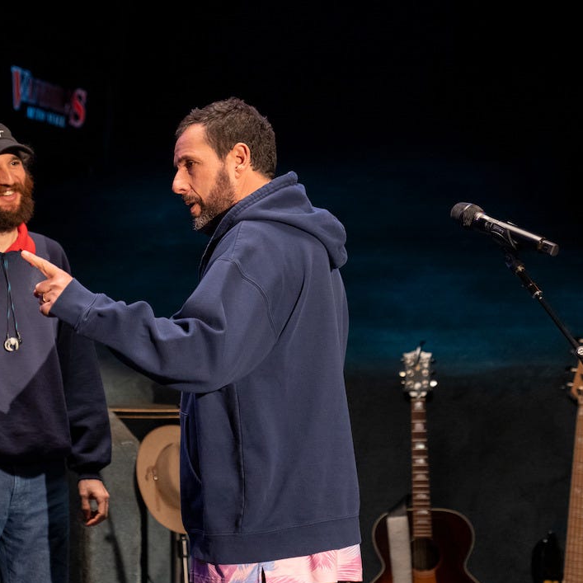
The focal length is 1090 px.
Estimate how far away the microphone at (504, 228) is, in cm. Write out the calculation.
Edges: (452, 208), (558, 253)
Real size across the view ≈ 32.8 cm
Size in pixels = √((558 - 452)² + (253 - 208)²) = 115 px
Distance = focal length · real size / size in pixels = 1090 · 32.8 / 115 = 310.9 cm
